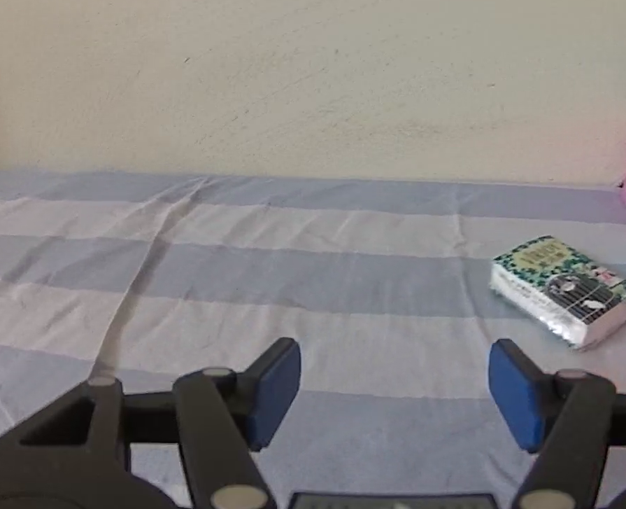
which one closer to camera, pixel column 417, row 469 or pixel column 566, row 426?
Pixel column 566, row 426, I think.
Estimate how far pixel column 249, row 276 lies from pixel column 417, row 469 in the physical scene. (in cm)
Roughly 16.8 centimeters.
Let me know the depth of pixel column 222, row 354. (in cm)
Roughly 27.3 centimeters.
